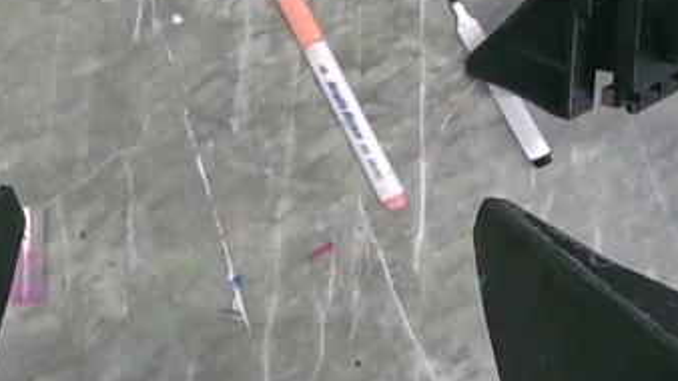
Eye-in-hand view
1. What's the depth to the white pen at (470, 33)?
444 millimeters
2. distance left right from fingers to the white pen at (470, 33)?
right: 111 millimeters
